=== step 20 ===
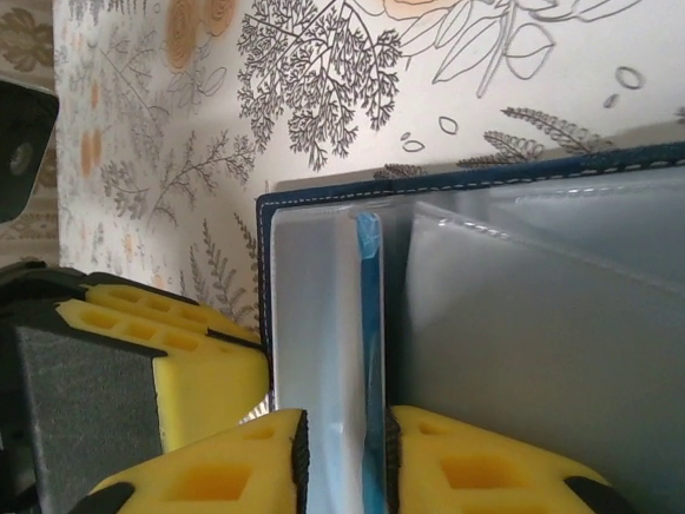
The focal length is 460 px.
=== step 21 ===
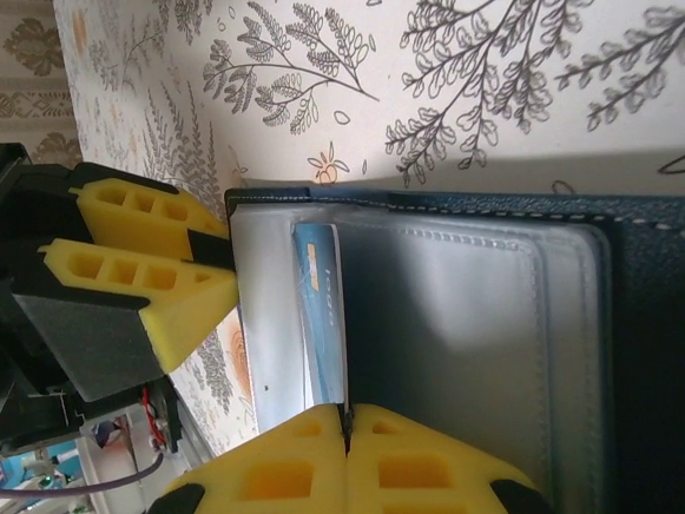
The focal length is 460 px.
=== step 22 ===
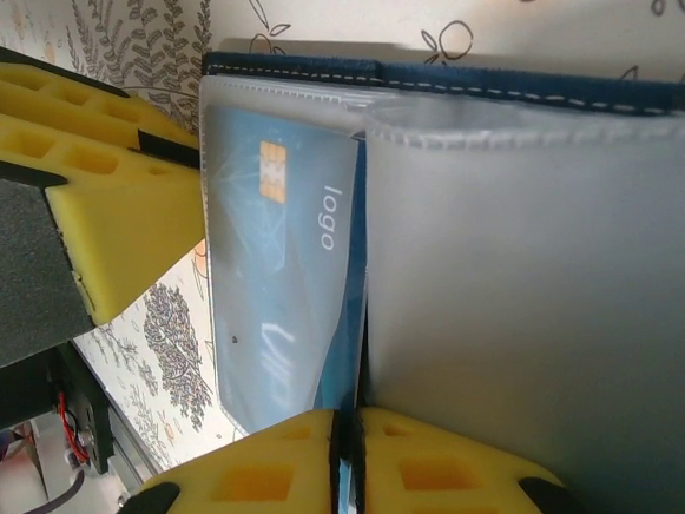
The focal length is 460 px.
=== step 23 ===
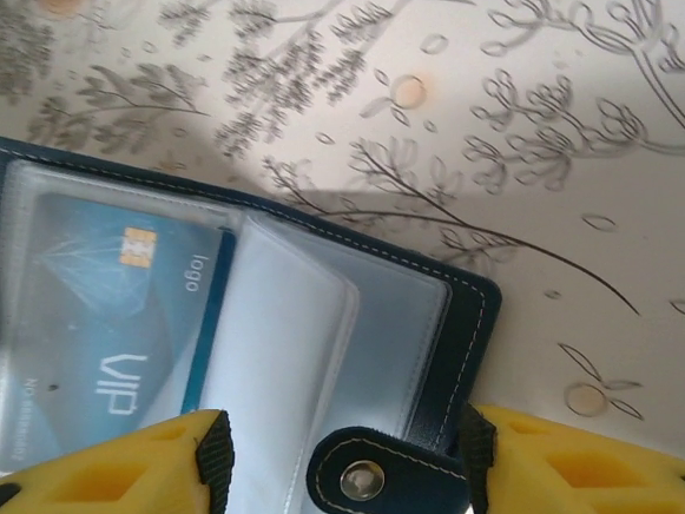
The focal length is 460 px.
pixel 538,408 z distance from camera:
11 cm
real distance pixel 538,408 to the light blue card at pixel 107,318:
12 cm
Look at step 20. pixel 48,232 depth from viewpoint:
56 cm
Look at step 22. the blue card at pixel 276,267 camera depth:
10 cm
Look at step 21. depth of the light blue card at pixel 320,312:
12 cm
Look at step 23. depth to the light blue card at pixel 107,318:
13 cm
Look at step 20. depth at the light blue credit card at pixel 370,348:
10 cm
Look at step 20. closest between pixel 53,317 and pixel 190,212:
pixel 53,317
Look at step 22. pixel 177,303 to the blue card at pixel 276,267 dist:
9 cm
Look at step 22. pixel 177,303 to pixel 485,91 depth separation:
11 cm
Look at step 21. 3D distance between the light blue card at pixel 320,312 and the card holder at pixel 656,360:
7 cm
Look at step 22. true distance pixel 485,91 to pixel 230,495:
7 cm
